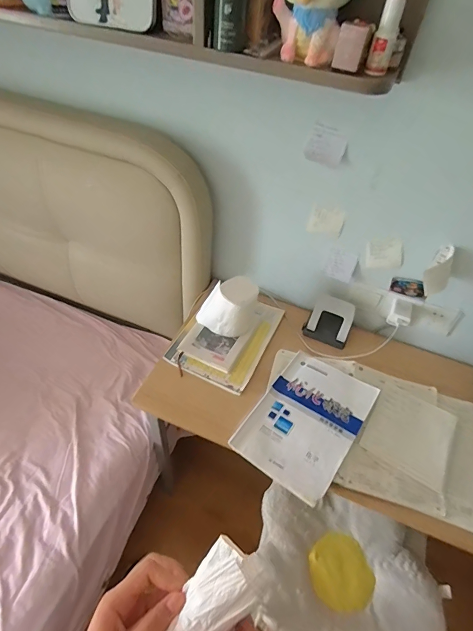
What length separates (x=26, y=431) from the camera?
102.4 centimetres

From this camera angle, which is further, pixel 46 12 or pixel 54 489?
pixel 54 489

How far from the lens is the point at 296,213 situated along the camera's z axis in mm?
888

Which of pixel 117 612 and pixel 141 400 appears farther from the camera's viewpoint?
pixel 141 400

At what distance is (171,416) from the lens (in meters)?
0.86

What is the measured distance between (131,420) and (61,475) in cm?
22.3

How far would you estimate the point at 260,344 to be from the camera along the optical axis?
0.95m

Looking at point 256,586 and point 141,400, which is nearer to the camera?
point 256,586

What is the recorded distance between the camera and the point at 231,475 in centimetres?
139.2

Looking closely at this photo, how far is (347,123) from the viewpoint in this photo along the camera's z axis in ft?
2.39

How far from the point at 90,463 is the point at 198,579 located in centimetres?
77.9

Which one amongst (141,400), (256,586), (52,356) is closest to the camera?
(256,586)

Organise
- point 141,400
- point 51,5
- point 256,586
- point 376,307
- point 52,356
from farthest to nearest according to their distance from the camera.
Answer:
point 52,356, point 376,307, point 141,400, point 51,5, point 256,586

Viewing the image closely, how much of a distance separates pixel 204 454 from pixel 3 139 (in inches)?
50.41

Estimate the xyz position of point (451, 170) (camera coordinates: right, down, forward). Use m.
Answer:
(0.432, -0.291, 0.755)

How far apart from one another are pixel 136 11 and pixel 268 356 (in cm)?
72.3

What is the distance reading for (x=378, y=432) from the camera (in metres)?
0.81

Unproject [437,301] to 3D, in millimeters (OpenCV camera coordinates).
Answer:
(480, -33, 894)

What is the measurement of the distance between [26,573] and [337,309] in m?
0.94

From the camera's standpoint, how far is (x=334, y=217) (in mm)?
863

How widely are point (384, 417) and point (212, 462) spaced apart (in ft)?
2.59

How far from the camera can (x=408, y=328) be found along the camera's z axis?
0.95m

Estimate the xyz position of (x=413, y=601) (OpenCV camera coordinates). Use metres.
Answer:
(0.408, 0.658, 0.850)
